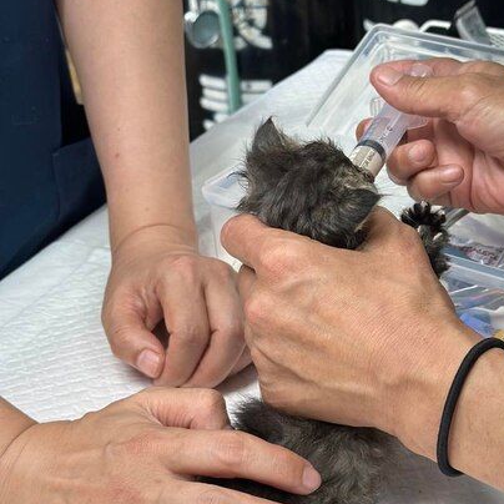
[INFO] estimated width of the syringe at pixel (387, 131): 17 mm
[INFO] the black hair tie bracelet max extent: 55 mm
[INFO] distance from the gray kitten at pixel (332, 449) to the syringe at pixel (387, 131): 184 mm
